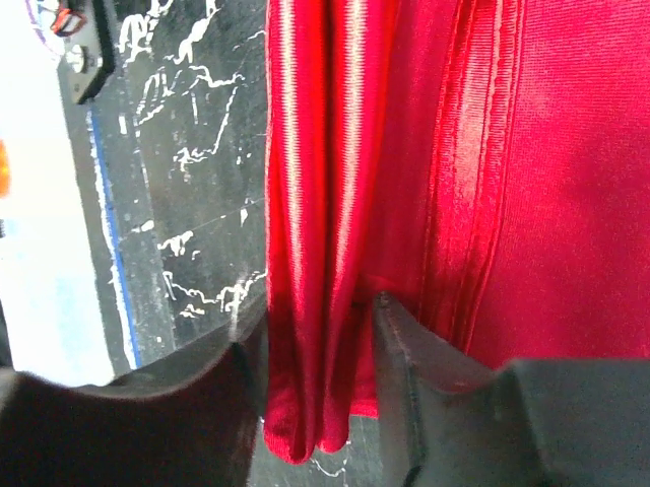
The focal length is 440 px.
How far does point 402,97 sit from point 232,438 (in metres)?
0.09

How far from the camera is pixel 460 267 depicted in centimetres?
12.4

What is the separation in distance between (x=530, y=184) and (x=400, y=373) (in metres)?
0.06

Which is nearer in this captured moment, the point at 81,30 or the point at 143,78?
the point at 143,78

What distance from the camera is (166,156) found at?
263 millimetres

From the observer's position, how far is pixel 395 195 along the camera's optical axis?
12.6 centimetres

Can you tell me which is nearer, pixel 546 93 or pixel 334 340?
pixel 546 93

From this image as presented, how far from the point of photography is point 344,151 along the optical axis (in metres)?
0.11

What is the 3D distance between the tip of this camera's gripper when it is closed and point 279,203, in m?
0.04

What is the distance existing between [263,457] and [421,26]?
20.5 centimetres

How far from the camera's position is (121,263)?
1.087ft

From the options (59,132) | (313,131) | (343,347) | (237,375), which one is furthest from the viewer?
(59,132)

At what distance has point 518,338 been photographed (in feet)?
0.38

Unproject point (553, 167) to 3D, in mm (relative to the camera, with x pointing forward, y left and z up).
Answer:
(105, -56, 19)

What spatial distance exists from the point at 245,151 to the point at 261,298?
94 mm

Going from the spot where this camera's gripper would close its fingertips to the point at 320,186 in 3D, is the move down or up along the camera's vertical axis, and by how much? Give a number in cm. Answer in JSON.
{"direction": "up", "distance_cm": 3.4}

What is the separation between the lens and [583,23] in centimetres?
9.7

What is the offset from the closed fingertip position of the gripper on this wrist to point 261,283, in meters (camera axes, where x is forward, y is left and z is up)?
(0.058, 0.029, 0.000)

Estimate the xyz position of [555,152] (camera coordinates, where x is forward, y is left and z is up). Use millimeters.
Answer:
(104, -56, 22)

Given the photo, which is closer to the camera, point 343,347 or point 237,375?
point 237,375

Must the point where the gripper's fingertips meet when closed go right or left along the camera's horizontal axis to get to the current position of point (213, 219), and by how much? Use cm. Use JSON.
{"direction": "left", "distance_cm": 5.7}

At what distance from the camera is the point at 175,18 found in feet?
0.78

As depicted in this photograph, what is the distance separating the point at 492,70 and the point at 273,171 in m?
0.06

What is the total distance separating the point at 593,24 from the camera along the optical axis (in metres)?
0.10

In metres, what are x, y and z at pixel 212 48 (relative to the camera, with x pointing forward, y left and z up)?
(0.217, 0.054, 0.095)

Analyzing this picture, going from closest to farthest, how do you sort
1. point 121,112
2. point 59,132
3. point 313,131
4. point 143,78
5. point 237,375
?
point 237,375 < point 313,131 < point 143,78 < point 121,112 < point 59,132
